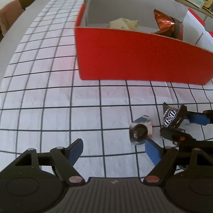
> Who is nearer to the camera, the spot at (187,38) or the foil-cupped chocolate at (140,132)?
the foil-cupped chocolate at (140,132)
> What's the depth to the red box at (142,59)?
The red box at (142,59) sits about 17.2 cm away.
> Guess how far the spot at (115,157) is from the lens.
17.1 cm.
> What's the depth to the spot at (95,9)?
26.2 cm from the camera.
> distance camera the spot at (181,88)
Depth: 22.8 cm.
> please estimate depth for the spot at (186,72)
Its depth is about 19.4 cm.
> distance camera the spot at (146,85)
The depth is 22.4 cm.
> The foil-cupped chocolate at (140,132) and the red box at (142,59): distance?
My estimate is 10.3 cm.
